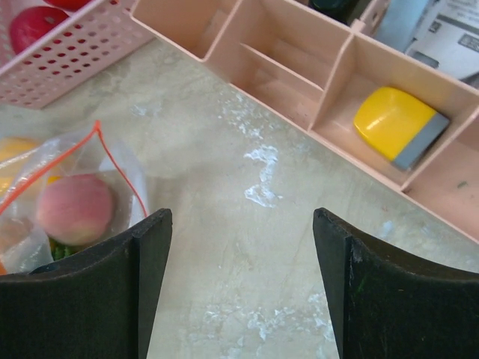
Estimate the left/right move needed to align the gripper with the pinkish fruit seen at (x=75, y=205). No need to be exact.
About 0.16 metres to the left.
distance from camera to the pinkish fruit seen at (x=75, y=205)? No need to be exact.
Somewhere near 0.28 metres.
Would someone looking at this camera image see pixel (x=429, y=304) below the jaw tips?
Yes.
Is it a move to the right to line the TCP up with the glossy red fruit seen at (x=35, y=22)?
No
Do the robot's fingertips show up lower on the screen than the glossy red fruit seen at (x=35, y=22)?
Yes.
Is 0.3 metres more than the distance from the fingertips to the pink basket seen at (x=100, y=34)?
Yes
